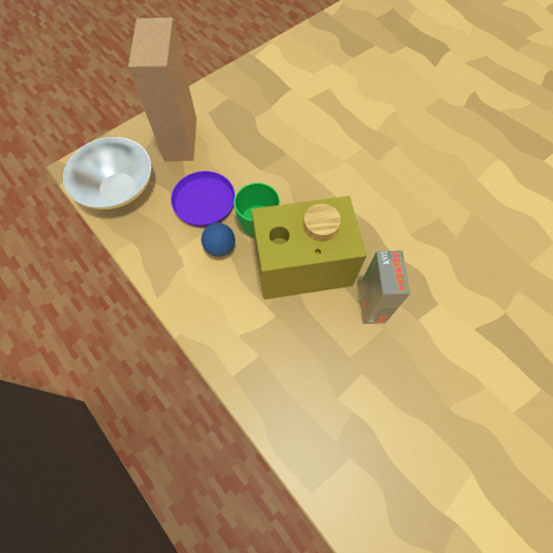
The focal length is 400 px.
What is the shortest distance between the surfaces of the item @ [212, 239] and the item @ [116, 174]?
Roughly 9.2 cm
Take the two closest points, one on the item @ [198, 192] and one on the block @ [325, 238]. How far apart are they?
Roughly 5.0 cm
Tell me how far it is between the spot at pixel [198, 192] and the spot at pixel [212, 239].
Roughly 10.0 cm
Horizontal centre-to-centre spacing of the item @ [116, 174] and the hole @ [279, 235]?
Roughly 23.9 cm
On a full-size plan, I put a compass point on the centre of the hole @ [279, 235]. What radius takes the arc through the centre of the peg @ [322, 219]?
Roughly 4.4 cm
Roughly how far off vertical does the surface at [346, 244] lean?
Roughly 90°
